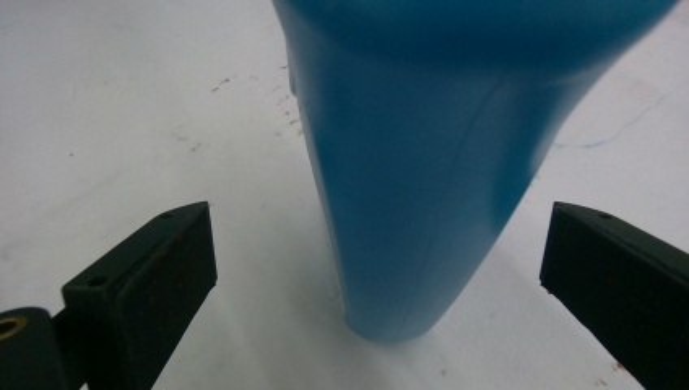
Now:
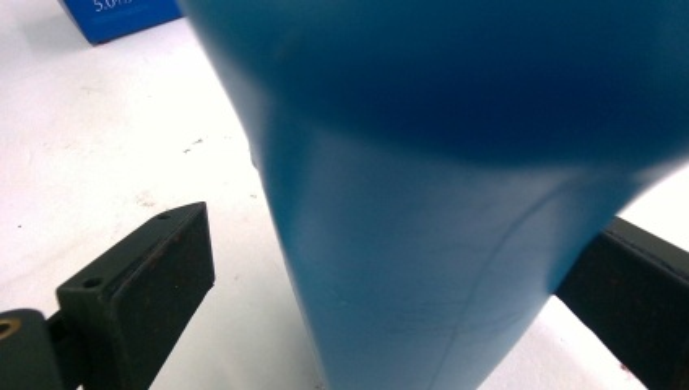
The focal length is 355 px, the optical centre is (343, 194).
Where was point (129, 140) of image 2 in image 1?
[161, 78]
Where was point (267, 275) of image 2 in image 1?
[290, 205]
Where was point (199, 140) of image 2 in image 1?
[226, 80]
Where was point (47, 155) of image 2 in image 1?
[88, 90]
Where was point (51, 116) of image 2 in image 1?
[87, 52]
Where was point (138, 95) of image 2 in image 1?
[167, 33]
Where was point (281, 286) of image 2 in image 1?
[303, 215]
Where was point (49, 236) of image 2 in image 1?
[97, 164]
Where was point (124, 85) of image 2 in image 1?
[153, 23]
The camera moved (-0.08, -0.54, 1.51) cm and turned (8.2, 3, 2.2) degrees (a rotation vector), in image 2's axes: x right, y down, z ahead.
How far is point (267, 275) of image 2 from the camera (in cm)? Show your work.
Match in image 1: (290, 205)
Lens distortion: small
Corrected for the turn = (290, 205) rotated by (-8.2, -3, -2.2) degrees = (271, 259)
Disparity in y = 259 - 275 = -16 px
Pixels from centre = 259 - 194 = 65 px
Depth = (focal length * move down - pixels from centre * move ahead) / disparity = (355 * (-0.54) - 65 * 1.51) / (-16) = (-191.7 - 98.15) / (-16) = -289.85 / (-16) = 18.1 cm
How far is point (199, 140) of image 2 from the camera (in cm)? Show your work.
Match in image 1: (226, 80)
Lens distortion: small
Corrected for the turn = (226, 80) rotated by (-8.2, -3, -2.2) degrees = (206, 137)
Disparity in x = 206 - 199 = 7 px, too small to triangulate
Estimated depth ~ 24.2 cm
